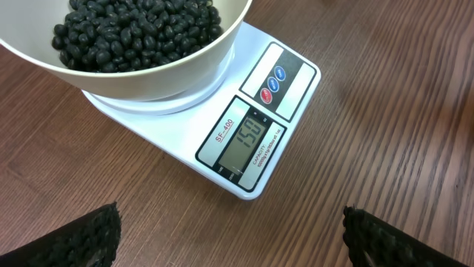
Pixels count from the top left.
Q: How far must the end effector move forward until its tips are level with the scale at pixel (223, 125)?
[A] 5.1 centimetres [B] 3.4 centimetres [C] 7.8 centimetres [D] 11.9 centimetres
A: D
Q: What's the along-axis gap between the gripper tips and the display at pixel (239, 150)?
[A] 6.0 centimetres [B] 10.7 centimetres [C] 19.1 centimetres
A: B
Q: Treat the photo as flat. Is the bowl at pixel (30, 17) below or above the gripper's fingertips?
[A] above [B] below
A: A
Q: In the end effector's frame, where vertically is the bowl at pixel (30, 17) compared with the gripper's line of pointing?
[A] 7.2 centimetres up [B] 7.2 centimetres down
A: A
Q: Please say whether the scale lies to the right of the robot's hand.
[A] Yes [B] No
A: B
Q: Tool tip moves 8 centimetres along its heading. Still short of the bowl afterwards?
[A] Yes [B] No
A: A
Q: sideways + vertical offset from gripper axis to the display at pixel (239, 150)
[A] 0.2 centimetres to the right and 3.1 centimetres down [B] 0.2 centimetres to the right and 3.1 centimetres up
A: A
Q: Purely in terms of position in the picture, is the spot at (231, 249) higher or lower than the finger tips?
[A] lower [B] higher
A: A
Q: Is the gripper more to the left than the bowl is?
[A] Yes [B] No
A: B
